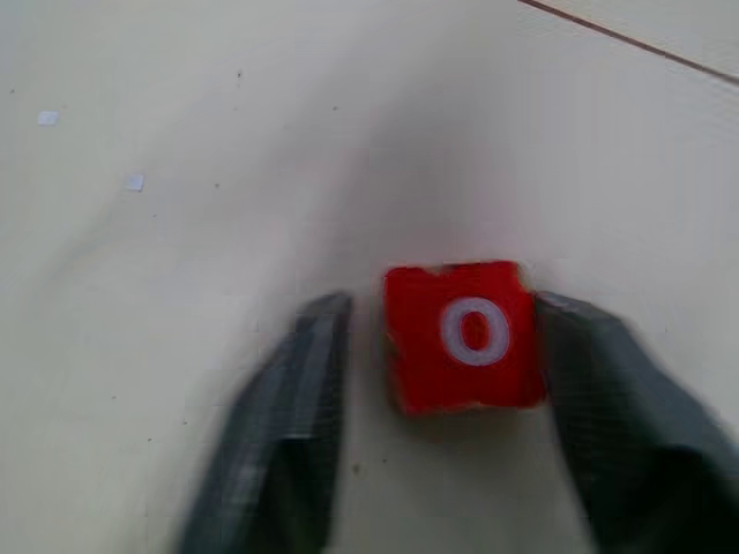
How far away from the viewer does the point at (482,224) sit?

111 mm

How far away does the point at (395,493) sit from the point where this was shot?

88 mm

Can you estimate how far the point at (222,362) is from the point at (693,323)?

106 mm

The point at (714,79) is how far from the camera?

127 mm

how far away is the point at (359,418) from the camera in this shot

96 mm

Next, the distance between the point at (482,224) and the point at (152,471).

92 mm

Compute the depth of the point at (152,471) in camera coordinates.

93 mm

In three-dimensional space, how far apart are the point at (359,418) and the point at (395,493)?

16 mm

